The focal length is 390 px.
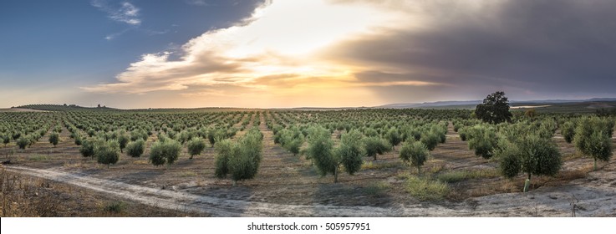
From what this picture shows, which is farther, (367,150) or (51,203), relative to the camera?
(367,150)

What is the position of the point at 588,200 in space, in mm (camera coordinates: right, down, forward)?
(11140, 3342, 15609)

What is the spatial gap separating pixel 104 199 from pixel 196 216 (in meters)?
7.35

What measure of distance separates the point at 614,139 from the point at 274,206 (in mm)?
41514

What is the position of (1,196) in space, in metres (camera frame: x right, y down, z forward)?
(-11.15, 2.90, 14.26)

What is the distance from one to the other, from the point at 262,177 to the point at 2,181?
1631 centimetres

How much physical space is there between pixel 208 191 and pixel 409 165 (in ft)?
48.5

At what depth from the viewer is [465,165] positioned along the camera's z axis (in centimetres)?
3098

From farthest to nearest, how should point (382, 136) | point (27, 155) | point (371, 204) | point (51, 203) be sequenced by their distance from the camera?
1. point (382, 136)
2. point (27, 155)
3. point (371, 204)
4. point (51, 203)

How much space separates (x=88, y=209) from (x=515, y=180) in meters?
20.7

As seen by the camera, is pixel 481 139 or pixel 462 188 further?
pixel 481 139

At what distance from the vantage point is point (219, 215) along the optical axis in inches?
677

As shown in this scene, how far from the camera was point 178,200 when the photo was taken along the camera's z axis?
21125 mm

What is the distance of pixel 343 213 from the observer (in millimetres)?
16531

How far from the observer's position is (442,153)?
40.7 meters

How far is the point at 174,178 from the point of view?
29.4 metres

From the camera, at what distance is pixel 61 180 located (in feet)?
93.9

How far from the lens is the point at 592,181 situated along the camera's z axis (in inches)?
750

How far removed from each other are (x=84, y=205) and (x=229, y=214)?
20.5 feet

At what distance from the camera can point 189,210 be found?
18.0 m

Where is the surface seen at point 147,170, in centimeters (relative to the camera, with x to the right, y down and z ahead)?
(-1411, 467, 3450)

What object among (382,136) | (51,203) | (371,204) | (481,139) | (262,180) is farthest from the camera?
(382,136)

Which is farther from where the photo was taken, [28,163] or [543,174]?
[28,163]
